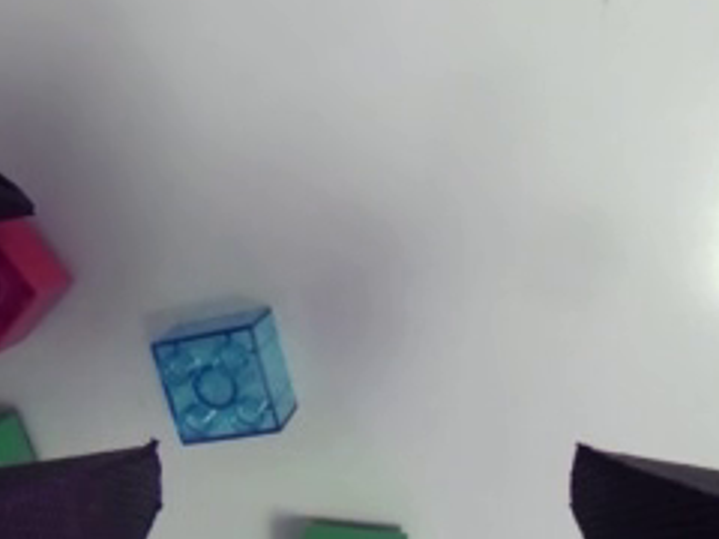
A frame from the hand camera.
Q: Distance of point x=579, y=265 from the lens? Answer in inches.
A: About 7.0 in
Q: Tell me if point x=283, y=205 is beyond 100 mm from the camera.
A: Yes
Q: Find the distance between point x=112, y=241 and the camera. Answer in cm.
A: About 19.9 cm
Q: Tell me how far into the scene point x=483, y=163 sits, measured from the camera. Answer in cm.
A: About 17.7 cm
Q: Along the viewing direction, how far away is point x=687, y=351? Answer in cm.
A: About 17.7 cm
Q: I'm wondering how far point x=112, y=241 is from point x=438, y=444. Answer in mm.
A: About 116 mm
